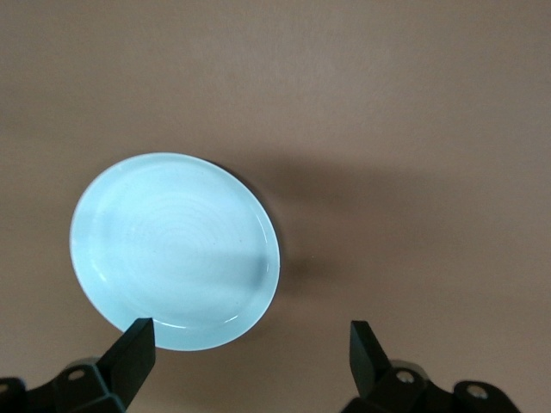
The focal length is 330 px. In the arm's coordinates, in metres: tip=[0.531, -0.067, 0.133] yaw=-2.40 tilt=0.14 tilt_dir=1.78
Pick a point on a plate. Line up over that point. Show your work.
Plate: pixel (175, 251)
Where the gripper would land: (274, 242)
Error right in the image ≈ -0.091 m
Error up in the image ≈ -0.013 m
Image right, in the arm's axes = (cos(yaw), sin(yaw)) = (cos(-2.40), sin(-2.40)) = (-0.737, -0.675)
Image up, in the arm's axes = (-sin(yaw), cos(yaw)) = (0.675, -0.737)
Move = error right * image right + error up * image up = -0.091 * (-0.737, -0.675) + (-0.013) * (0.675, -0.737) = (0.058, 0.071) m
New position = tip + move = (0.531, -0.067) + (0.058, 0.071) = (0.589, 0.004) m
Distance to move = sqrt(0.058^2 + 0.071^2) = 0.092 m
Lined up before the move (within 0.02 m)? 0.092 >= 0.02, so no
